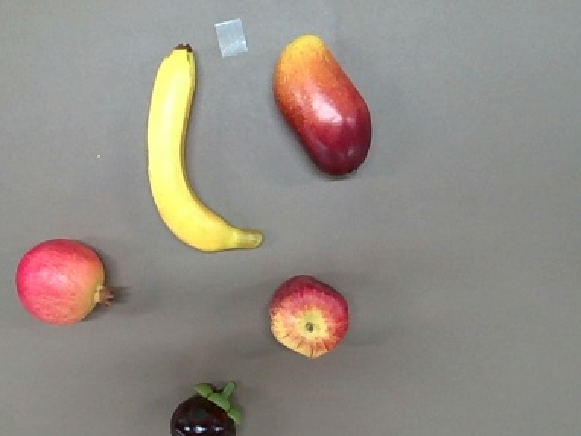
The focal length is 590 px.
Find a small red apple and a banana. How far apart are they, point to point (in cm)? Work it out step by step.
Small red apple: pixel (309, 310), depth ≈ 50.7 cm
Banana: pixel (190, 219), depth ≈ 53.0 cm
Offset in the image plane ≈ 13.0 cm
Depth offset = 53.0 - 50.7 = 2.3 cm
Distance = sqrt(offset in the image plane^2 + depth offset^2) = sqrt(13.0^2 + 2.3^2) = 13.2 cm
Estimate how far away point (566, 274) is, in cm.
54.8
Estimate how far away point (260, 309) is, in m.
0.571
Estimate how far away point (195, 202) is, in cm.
53.3
